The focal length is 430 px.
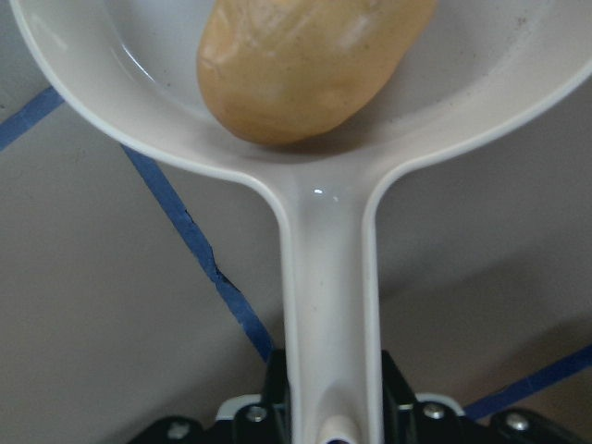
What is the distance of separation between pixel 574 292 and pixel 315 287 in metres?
0.129

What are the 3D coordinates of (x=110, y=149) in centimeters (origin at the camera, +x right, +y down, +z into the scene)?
(-9.0, -3.3, 20.3)

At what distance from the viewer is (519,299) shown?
195 millimetres

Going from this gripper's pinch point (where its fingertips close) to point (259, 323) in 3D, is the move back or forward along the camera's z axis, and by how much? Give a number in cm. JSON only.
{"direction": "forward", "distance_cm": 5.2}

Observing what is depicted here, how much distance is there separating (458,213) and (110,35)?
16.5cm

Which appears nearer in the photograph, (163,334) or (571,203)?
(571,203)

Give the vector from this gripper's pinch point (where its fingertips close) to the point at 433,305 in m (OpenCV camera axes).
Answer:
(0.051, -0.019, 0.041)

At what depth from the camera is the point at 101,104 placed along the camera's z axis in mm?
147

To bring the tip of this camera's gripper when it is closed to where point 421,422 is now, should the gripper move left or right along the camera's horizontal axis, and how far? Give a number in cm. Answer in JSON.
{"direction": "right", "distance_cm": 1.9}

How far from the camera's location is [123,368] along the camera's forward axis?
22.4 cm

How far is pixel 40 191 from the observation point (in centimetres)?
21.0

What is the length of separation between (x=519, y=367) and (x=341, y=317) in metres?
0.115

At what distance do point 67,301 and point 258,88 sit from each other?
160 mm

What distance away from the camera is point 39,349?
0.228 m

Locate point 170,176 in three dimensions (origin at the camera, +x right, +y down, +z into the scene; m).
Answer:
(-0.062, -0.020, 0.202)

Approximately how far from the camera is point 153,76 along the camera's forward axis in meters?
0.177

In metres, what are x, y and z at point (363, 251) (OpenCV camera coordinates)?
(0.020, 0.010, 0.139)

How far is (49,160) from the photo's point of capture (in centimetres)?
20.7

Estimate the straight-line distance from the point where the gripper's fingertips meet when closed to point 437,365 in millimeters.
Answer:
72

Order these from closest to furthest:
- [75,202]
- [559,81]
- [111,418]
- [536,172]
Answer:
1. [559,81]
2. [536,172]
3. [75,202]
4. [111,418]

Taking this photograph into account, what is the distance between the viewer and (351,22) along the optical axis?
5.05 inches

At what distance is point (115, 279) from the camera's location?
21.5 cm

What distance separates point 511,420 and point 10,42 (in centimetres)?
24.8

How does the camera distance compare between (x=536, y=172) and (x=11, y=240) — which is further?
(x=11, y=240)

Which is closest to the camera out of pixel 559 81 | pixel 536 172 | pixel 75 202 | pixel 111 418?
pixel 559 81

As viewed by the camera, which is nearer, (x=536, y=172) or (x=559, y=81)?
(x=559, y=81)

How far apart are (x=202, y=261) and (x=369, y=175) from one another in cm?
10.2
